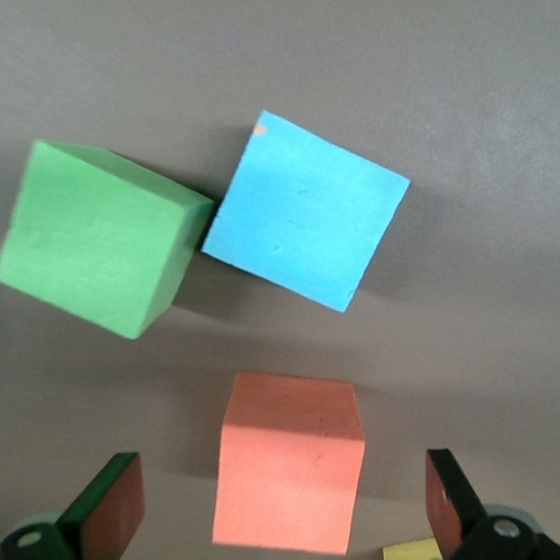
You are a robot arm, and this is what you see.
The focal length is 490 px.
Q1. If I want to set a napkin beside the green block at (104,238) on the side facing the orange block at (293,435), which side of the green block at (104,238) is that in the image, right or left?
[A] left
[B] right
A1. B

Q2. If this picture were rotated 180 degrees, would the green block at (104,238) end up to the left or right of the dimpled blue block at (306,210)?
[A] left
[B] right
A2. B

